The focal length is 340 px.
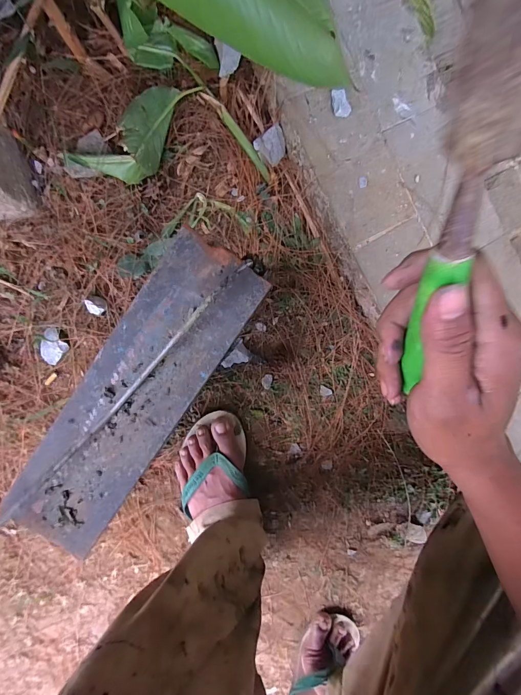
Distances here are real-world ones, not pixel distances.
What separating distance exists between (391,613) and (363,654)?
0.076m

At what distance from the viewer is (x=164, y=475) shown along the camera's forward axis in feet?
1.788

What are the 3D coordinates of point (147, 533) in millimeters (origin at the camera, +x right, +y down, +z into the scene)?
(-184, 303, 548)

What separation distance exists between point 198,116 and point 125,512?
60.4 centimetres

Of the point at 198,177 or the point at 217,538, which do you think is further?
the point at 198,177

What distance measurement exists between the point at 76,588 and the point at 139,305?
529 mm

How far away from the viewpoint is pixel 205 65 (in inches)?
18.09

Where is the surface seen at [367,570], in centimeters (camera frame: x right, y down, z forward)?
(18.6, 39.0, 58.6)

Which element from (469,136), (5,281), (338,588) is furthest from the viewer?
(338,588)

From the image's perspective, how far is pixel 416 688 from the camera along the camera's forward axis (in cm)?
33.5

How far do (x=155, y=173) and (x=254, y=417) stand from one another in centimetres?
39.0

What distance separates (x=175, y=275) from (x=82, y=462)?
207mm

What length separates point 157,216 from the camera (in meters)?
0.489

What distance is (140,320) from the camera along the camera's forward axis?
1.045 ft

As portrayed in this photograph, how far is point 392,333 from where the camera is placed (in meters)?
0.211

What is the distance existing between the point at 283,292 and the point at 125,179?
267mm

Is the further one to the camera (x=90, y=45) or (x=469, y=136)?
(x=90, y=45)

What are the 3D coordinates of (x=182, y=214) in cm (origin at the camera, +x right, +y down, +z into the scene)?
(-11.4, -19.5, 49.3)

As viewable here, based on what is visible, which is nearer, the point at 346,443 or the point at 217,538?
the point at 217,538

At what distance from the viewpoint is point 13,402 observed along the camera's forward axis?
1.672 feet

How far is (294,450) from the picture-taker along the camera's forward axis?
1.807 ft

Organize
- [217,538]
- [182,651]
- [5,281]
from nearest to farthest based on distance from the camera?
[182,651], [217,538], [5,281]

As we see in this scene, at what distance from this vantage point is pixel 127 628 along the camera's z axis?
27.5cm
